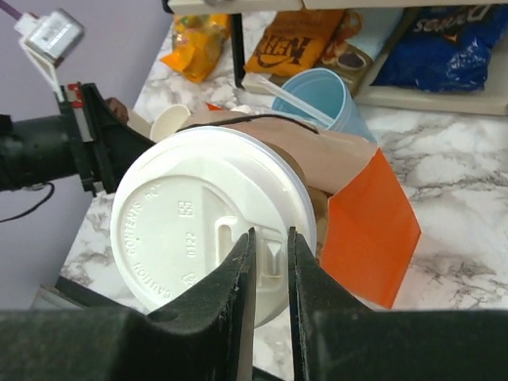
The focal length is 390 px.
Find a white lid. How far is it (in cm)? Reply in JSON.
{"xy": [210, 183], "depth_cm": 14.5}
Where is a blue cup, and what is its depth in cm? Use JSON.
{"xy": [318, 87], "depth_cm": 52.5}
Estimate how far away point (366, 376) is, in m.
0.031
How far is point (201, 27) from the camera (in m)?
0.822
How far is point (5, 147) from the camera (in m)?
0.308
